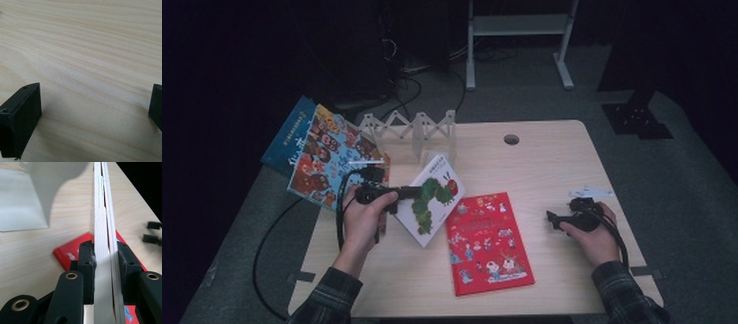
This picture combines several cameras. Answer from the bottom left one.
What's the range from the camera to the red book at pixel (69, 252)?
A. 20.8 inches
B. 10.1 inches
B. 10.1 inches
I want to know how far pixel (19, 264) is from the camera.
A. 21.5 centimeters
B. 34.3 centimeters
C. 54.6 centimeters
A. 21.5 centimeters
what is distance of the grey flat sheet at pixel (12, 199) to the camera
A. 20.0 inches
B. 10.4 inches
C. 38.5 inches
B. 10.4 inches
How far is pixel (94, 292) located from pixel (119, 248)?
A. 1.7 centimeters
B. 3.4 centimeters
B. 3.4 centimeters
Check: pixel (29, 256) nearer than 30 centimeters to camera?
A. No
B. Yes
B. Yes
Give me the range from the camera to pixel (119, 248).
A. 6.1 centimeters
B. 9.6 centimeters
B. 9.6 centimeters
